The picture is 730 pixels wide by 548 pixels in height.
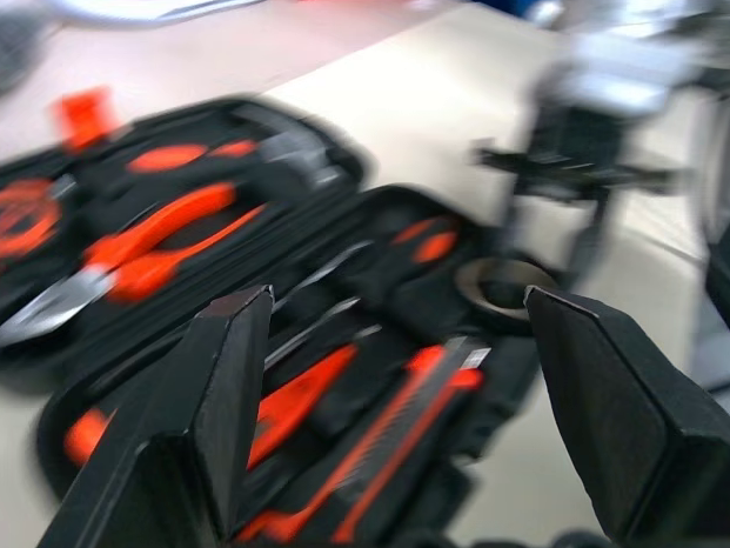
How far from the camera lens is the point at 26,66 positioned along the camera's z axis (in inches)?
13.42

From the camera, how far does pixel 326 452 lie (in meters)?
0.180

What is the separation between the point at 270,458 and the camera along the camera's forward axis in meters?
0.174

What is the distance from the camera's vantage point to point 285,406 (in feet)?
0.610

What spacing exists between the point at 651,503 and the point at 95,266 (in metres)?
0.224

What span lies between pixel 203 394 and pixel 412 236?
0.214 meters

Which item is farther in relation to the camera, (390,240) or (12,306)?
(390,240)

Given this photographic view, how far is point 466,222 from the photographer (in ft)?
0.929

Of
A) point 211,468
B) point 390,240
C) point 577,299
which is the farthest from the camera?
point 390,240

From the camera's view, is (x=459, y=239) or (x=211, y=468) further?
(x=459, y=239)

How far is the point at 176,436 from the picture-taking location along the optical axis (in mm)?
57

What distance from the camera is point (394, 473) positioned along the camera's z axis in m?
0.175

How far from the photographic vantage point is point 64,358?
0.574 ft

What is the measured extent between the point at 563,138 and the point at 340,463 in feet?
0.607

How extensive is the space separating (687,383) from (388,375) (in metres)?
0.150

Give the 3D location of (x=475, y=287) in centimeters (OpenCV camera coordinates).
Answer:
(6.0, 0.7, 25.1)

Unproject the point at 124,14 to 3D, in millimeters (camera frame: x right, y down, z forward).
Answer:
(-236, -255, 447)

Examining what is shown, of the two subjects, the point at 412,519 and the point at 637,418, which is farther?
the point at 412,519

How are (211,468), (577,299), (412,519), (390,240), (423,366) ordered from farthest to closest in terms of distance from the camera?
(390,240) > (423,366) > (412,519) > (577,299) > (211,468)

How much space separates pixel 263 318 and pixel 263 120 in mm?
267

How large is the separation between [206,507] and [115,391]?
135 mm

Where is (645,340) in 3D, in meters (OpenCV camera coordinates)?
(0.045, 0.011, 0.073)

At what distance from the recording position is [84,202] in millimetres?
239
